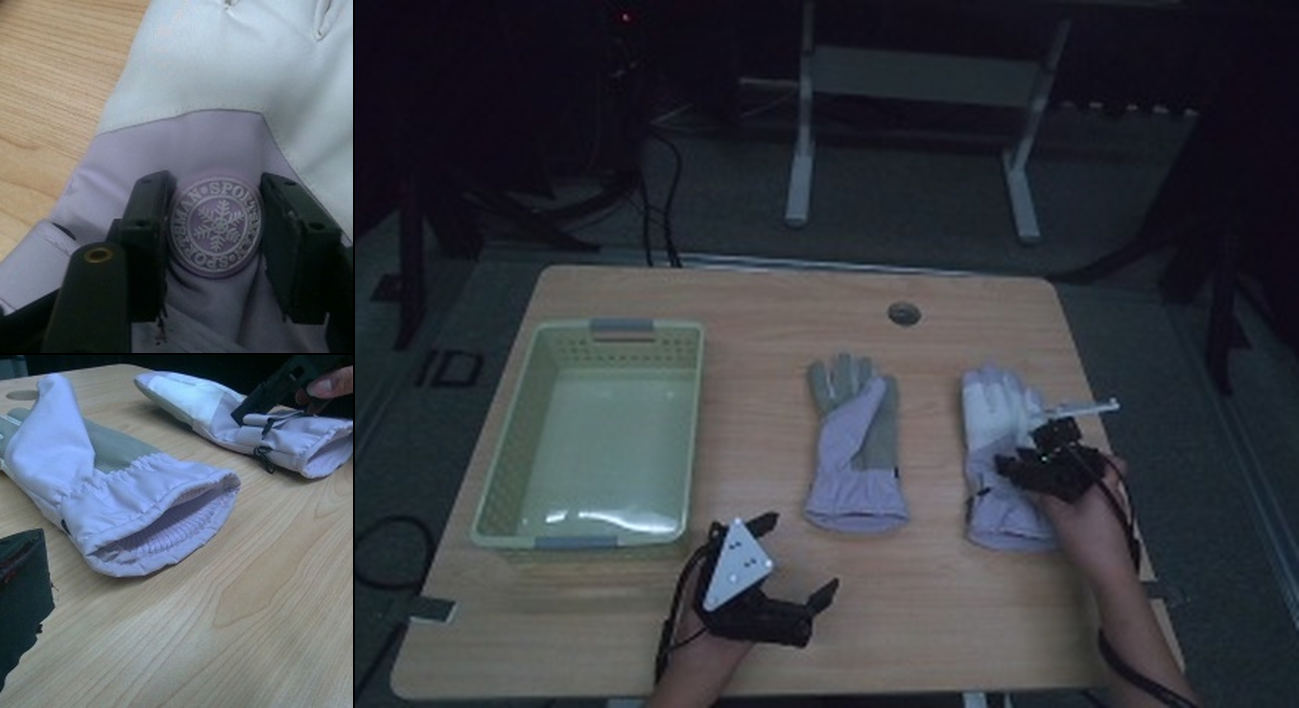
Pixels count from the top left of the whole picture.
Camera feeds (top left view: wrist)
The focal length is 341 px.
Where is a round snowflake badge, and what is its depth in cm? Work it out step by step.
Pixel: (217, 225)
Opposite edges: (216, 177), (216, 277)
Span in pixels = 277 − 177 = 100 px
Physical span ≈ 2.7 cm
Depth = focal length × physical span / span in pixels = 341 × 2.7 / 100 = 9.2 cm
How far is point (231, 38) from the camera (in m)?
0.13
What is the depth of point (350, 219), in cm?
11.2
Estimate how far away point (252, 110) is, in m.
0.11
